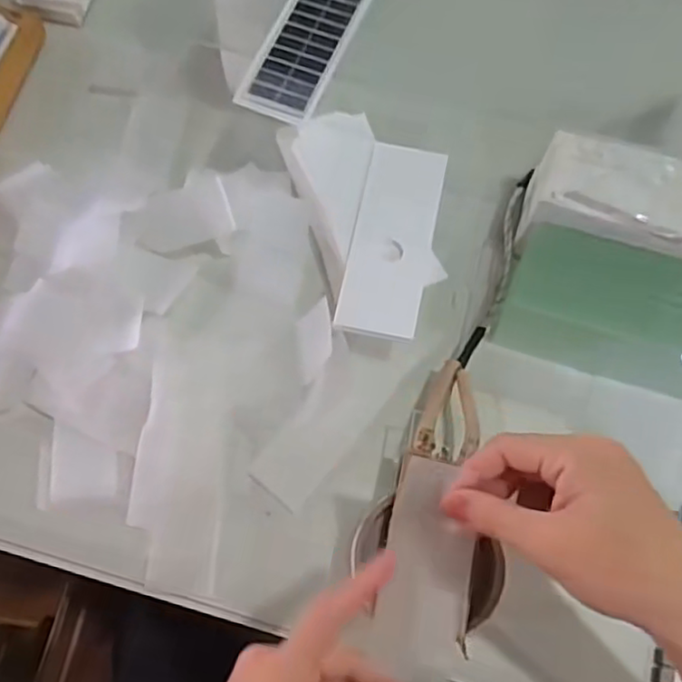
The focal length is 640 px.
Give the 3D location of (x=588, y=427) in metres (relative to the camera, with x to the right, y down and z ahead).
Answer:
(0.168, 0.059, 0.445)

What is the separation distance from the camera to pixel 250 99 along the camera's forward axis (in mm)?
421

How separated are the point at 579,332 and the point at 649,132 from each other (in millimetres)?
184

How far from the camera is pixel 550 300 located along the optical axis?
1.494ft

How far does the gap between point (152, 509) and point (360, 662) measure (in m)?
0.16

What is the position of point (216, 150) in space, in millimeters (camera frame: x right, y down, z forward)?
(-98, -147, 502)

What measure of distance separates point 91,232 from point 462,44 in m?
0.42

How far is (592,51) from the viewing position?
634mm

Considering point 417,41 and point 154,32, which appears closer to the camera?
point 154,32

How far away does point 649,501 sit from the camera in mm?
298

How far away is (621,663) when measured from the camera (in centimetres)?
38.8

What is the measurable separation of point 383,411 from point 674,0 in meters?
0.46

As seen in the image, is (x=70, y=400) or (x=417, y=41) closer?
(x=70, y=400)

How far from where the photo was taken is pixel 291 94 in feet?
1.39

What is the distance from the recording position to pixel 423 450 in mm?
398

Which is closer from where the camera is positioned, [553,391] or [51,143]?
[553,391]

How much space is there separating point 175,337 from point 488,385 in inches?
8.50

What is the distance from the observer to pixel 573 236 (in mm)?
442

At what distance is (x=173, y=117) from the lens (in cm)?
51.3

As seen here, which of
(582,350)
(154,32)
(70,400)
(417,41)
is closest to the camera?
(70,400)

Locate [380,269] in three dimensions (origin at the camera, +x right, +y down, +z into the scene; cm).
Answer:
(2.6, -4.7, 43.4)

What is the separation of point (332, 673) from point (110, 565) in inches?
6.21

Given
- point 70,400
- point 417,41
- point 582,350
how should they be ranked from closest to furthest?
point 70,400 < point 582,350 < point 417,41
